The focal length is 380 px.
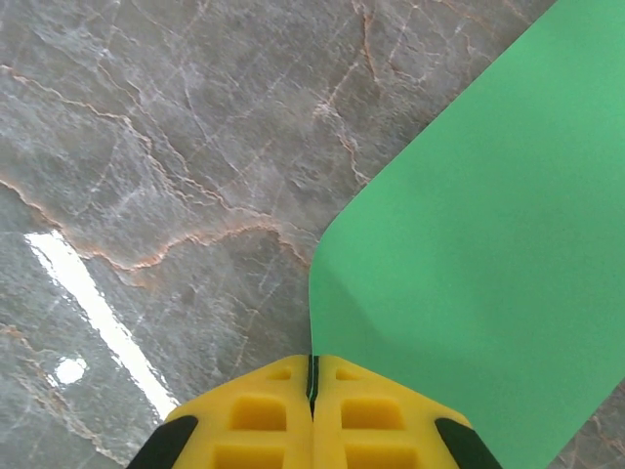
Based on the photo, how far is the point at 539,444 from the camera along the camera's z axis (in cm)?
11.9

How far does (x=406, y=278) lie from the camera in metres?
0.118

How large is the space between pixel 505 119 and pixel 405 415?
103mm

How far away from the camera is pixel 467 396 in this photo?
117 millimetres

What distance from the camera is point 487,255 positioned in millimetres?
121

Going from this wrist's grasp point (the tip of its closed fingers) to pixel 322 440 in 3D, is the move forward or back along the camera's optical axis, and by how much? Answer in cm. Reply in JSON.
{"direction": "back", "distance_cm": 3.6}

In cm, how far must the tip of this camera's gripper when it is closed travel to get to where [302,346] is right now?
2.4

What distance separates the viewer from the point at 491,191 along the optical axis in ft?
0.403

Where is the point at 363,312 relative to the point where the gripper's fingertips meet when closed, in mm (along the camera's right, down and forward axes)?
(14, -10, 24)

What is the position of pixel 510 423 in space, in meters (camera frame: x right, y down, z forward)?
(0.061, 0.060, 0.118)

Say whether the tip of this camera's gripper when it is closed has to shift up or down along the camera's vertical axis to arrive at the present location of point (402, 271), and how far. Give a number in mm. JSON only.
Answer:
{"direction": "up", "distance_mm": 23}

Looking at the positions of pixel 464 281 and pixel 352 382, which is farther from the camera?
pixel 464 281

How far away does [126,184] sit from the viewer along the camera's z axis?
11.6cm

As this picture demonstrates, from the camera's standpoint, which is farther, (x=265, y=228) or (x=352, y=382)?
(x=265, y=228)

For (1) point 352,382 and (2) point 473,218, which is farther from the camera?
(2) point 473,218

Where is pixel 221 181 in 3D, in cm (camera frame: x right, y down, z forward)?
(-3.0, -1.6, 11.9)

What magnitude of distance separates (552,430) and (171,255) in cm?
13.1

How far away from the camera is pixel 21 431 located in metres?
0.108

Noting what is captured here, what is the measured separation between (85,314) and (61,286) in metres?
0.011

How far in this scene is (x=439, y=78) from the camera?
0.420 ft

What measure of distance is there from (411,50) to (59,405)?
0.155 meters

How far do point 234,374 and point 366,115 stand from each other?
0.299 feet

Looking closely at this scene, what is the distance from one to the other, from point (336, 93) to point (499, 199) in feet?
0.207

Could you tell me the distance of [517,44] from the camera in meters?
0.129

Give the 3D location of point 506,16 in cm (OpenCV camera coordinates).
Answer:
(6.6, -7.5, 13.2)
